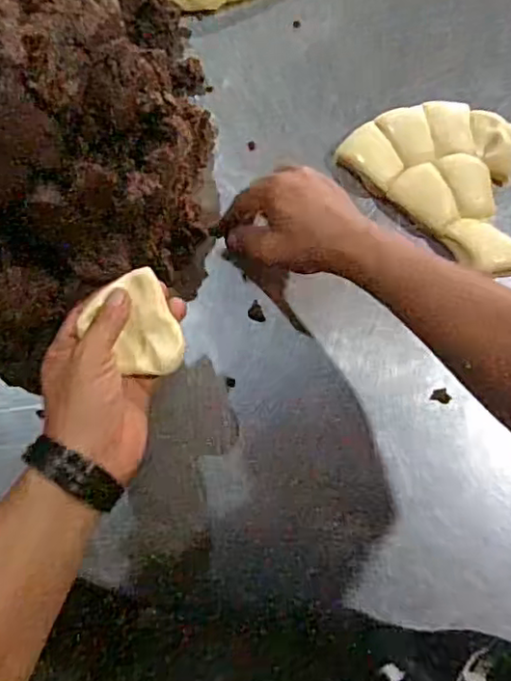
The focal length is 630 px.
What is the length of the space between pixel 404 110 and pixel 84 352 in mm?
374

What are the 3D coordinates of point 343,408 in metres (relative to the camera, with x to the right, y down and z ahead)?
(0.071, 0.053, 0.535)

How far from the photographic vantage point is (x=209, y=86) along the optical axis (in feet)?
1.896

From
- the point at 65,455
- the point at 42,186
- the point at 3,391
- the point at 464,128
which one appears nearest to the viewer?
the point at 65,455

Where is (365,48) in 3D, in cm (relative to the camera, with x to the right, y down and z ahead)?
(11.0, -28.7, 59.5)

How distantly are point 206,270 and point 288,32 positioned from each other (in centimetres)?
26.7

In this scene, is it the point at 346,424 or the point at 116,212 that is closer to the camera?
the point at 116,212

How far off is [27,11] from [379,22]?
1.240 ft

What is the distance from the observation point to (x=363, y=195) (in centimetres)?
57.9

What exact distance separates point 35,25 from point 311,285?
301mm

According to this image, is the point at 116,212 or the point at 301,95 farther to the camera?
the point at 301,95

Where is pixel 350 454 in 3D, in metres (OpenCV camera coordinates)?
(0.075, 0.090, 0.532)

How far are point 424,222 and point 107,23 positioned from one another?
1.022 feet

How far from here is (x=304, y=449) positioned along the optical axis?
0.530 meters

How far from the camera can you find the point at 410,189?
555mm

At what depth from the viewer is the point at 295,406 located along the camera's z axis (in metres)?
0.532

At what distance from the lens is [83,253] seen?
444 mm

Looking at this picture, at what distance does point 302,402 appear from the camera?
1.749 ft

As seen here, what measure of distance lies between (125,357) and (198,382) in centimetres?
11.5

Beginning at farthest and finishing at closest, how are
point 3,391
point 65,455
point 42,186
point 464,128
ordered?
point 464,128, point 3,391, point 42,186, point 65,455

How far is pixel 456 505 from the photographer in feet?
1.897

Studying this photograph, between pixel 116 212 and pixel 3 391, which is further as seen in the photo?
pixel 3 391

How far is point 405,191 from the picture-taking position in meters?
0.555
